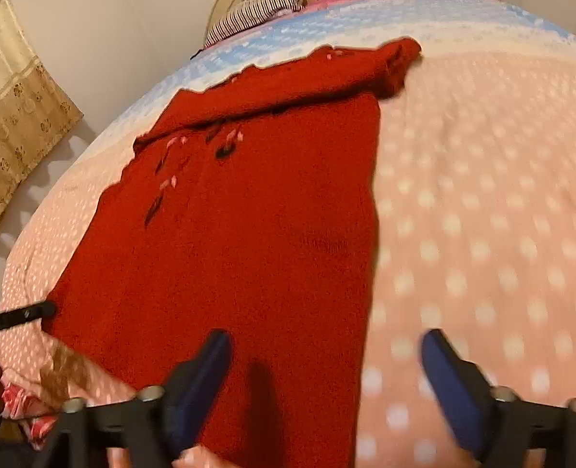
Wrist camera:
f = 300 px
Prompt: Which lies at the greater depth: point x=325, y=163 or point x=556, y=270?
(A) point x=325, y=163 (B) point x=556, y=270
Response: A

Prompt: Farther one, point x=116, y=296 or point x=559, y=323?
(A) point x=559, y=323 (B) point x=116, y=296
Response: B

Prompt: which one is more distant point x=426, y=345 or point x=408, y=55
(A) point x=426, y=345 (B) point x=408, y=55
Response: B

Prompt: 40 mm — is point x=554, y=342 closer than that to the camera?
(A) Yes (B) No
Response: B

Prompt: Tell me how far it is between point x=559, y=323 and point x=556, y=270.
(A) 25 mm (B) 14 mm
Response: A

